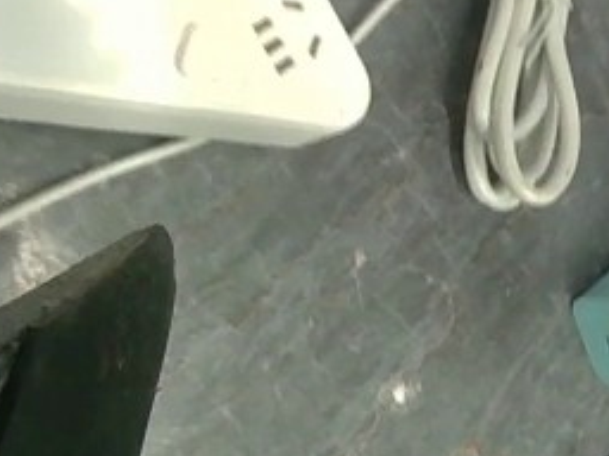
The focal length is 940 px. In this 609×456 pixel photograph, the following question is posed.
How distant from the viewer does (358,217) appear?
1.064ft

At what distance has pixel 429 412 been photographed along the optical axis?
1.125 feet

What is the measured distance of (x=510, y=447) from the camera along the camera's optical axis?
1.199 feet

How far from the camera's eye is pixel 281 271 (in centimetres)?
30.9

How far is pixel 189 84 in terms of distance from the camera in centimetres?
24.2

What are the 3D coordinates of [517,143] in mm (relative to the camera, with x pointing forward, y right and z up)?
(342, 80, 31)

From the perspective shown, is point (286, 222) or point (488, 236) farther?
point (488, 236)

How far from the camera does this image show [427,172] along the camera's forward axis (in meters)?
0.341

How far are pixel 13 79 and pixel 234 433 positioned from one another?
13.7cm

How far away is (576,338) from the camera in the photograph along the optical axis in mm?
386

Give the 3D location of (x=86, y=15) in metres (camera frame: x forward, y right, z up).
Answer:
(0.225, -0.051, 0.051)

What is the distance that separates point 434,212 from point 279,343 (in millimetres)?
78

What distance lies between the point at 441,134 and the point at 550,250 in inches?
2.93

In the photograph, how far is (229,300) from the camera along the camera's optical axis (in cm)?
29.8

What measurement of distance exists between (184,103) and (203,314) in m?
0.078

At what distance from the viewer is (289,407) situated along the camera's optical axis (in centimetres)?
31.1

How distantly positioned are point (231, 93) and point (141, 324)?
123 millimetres

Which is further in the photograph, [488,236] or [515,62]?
[488,236]

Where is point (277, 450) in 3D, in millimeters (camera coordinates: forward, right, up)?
(309, -8, -70)
